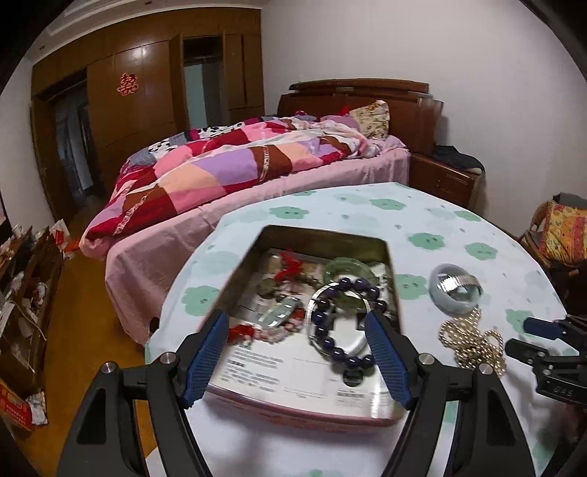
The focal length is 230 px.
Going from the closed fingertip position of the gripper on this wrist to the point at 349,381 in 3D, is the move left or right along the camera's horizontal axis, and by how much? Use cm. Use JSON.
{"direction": "right", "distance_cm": 4.4}

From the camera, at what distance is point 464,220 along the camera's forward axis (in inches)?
13.93

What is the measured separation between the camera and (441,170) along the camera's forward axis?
1.265m

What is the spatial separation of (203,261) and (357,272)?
0.198 meters

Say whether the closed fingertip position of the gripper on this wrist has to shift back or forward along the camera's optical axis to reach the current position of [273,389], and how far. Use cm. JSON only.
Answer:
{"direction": "forward", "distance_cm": 2.1}

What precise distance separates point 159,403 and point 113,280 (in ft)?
2.599

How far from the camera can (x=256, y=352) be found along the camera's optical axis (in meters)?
0.180

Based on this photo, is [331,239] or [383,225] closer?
[331,239]

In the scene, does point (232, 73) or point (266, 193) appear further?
point (232, 73)

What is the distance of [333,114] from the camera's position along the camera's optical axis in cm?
190.1

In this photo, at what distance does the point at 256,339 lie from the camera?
191 millimetres

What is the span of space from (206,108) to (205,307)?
4163mm

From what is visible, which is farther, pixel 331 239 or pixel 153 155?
pixel 153 155

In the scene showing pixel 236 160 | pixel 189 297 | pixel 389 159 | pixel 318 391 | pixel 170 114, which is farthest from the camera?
pixel 170 114

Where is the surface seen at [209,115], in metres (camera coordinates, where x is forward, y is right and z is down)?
(3.140, -1.480, -2.365)

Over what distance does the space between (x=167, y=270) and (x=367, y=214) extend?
0.693m

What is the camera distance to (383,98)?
1.492m

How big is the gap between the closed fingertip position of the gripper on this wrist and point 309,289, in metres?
0.117

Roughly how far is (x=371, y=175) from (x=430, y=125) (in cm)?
77.8

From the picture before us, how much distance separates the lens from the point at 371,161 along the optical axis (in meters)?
1.249

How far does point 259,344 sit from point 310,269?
11.5 centimetres

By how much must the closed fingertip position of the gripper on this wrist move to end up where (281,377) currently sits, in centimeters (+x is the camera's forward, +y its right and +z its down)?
(3.1, -1.2, 6.5)

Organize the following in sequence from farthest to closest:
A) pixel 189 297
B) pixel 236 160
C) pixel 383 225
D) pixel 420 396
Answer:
pixel 236 160 > pixel 383 225 > pixel 189 297 > pixel 420 396

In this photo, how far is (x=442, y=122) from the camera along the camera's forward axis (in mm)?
1346

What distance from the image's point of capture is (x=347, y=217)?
1.210ft

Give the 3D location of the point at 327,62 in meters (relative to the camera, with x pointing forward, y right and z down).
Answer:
(1.871, 0.352, -2.167)

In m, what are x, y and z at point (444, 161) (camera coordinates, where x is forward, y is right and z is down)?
(1.288, 1.082, -0.670)
